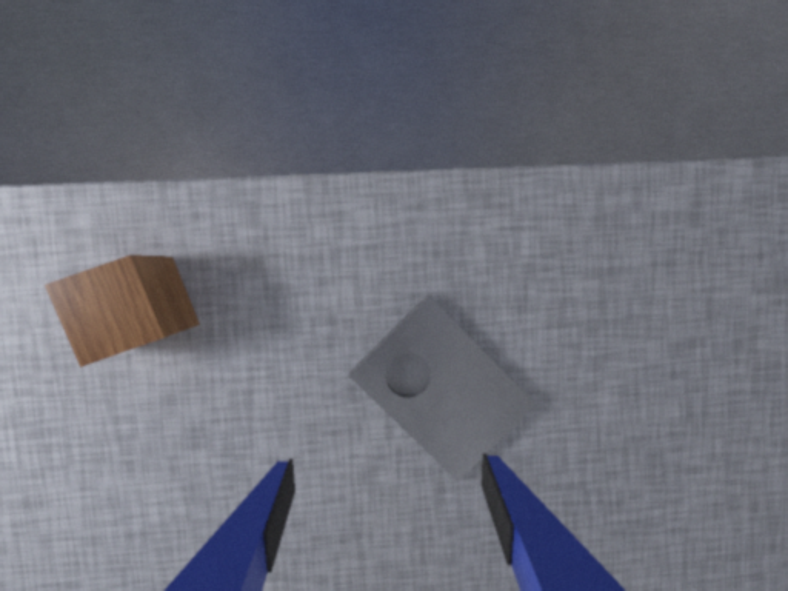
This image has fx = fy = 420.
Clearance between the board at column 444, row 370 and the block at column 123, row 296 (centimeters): 11
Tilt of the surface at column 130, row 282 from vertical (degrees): 89
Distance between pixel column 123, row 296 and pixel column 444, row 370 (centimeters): 21
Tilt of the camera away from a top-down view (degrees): 6
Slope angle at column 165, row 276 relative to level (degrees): 90
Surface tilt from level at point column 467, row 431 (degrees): 0
